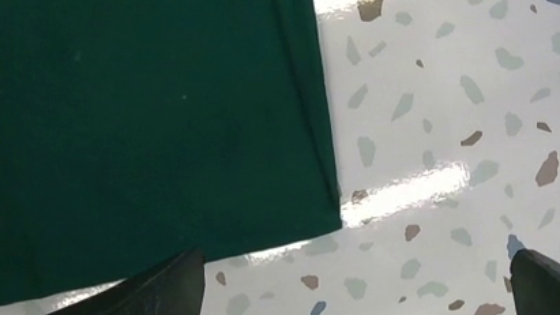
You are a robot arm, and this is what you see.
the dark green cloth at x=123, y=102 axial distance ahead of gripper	13.3 cm
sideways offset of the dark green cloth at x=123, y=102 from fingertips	Left by 12.3 cm
